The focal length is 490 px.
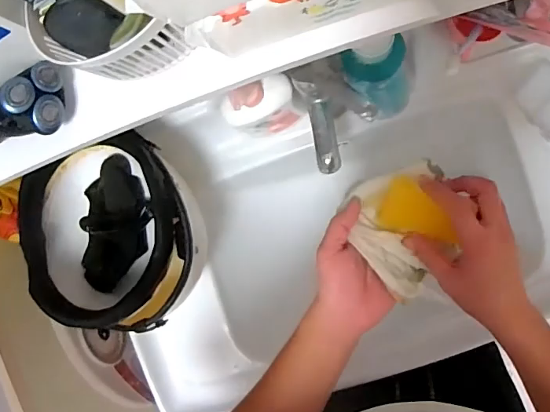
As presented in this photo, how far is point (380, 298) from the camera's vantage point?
0.481 m

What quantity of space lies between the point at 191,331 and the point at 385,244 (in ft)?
1.299

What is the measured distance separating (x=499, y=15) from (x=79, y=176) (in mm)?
572

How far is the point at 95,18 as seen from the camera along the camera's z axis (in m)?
0.304

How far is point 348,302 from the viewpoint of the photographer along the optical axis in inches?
18.50

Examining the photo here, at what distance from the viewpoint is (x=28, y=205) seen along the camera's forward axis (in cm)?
55.7

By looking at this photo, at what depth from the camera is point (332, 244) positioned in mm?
476

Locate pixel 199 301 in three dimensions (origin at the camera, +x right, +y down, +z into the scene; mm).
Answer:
(-117, 148, 735)

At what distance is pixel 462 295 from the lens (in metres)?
0.431

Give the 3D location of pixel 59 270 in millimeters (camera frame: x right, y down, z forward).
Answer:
(-285, 89, 593)

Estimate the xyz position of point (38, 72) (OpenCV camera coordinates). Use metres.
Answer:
(-0.190, -0.099, 0.343)

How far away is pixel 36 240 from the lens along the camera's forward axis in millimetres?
571

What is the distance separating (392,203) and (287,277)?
332mm

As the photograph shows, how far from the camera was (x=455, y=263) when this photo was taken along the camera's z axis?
0.438 m

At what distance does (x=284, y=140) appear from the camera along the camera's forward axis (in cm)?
71.2
